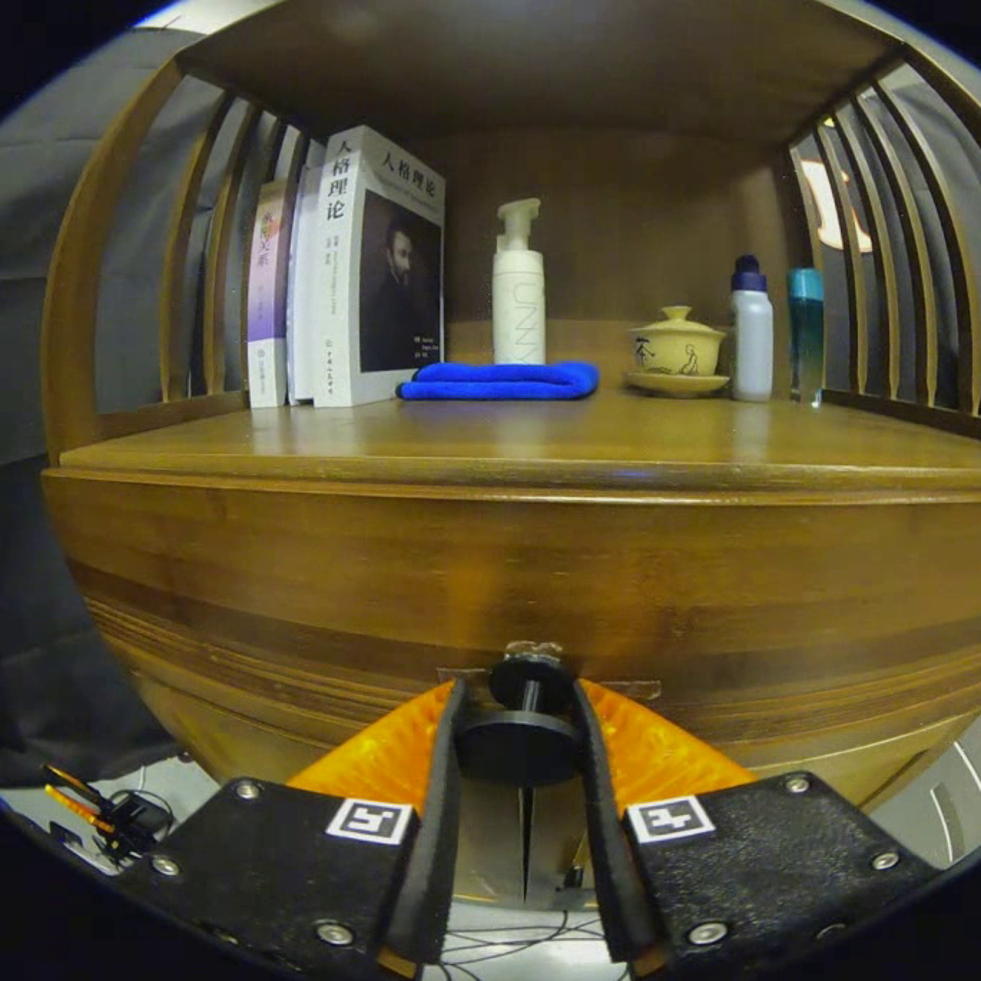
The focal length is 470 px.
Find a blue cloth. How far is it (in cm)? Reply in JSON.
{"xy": [450, 381], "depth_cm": 33.4}
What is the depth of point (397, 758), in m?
0.088
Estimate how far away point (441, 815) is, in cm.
6.5
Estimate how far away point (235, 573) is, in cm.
13.7
